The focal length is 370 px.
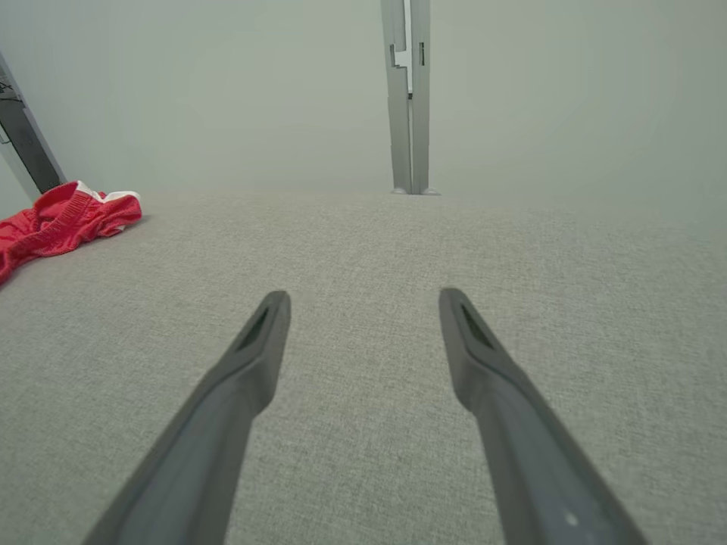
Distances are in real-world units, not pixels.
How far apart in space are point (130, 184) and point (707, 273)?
1165mm

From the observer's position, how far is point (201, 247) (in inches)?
14.57

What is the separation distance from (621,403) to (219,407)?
8.16 inches

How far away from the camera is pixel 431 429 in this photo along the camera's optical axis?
0.192 metres

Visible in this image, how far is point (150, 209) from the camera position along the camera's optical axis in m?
0.485

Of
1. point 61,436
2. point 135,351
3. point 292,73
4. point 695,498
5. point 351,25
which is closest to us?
point 695,498

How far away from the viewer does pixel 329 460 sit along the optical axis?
185 millimetres

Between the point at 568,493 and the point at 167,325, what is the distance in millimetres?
283

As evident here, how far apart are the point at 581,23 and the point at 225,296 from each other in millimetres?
645

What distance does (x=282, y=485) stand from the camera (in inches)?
7.03

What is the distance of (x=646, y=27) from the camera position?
536 mm

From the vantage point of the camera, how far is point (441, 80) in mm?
653

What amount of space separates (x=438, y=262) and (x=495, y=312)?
0.069 meters

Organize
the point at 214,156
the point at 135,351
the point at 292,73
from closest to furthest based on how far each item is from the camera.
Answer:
1. the point at 135,351
2. the point at 292,73
3. the point at 214,156

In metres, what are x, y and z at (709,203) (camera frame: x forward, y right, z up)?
(0.639, 0.595, 0.119)

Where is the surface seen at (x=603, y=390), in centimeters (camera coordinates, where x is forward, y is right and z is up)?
(20.0, 12.7, -6.3)

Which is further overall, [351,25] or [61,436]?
[351,25]

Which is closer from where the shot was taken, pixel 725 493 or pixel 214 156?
pixel 725 493

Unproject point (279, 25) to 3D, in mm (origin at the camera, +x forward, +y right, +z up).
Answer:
(671, -155, 455)

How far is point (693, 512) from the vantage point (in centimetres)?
15.3

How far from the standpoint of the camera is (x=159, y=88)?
80.6cm

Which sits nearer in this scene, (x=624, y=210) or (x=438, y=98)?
(x=624, y=210)

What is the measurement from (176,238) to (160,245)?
0.057 ft
